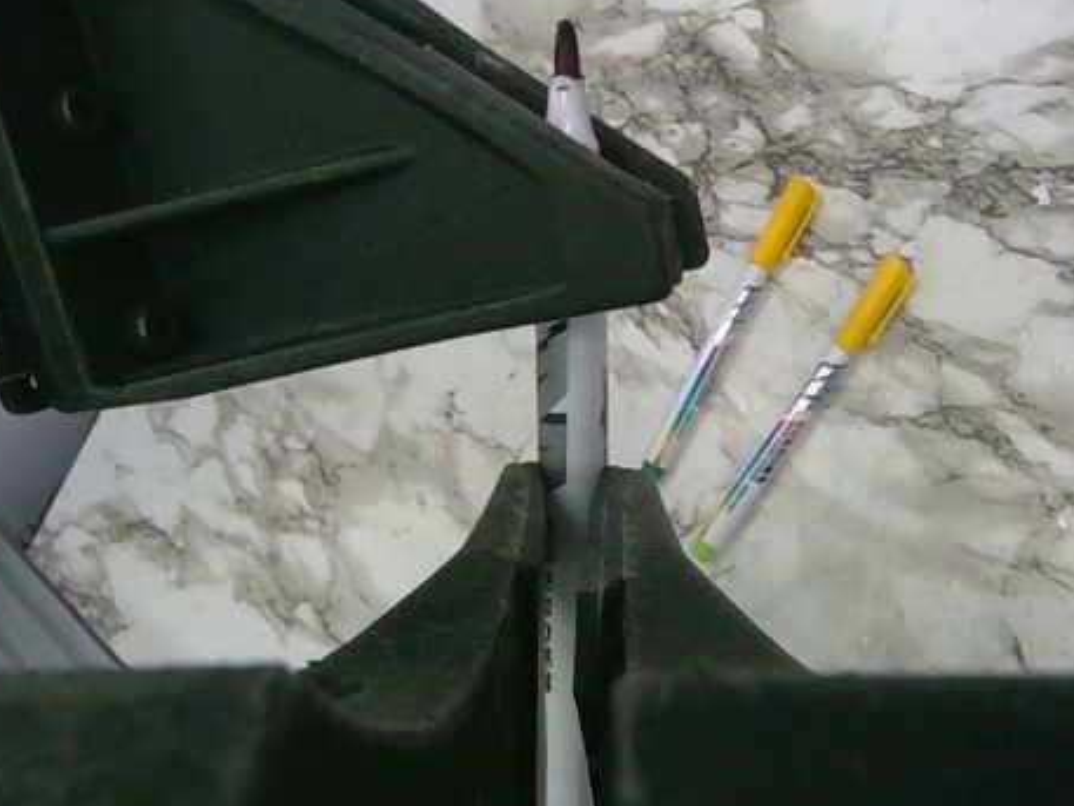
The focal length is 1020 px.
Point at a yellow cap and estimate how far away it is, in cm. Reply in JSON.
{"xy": [793, 215], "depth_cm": 42.2}
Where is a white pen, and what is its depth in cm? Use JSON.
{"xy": [569, 360], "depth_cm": 14.1}
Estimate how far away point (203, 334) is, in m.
0.143
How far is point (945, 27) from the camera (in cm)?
42.1
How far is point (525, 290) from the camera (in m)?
0.130
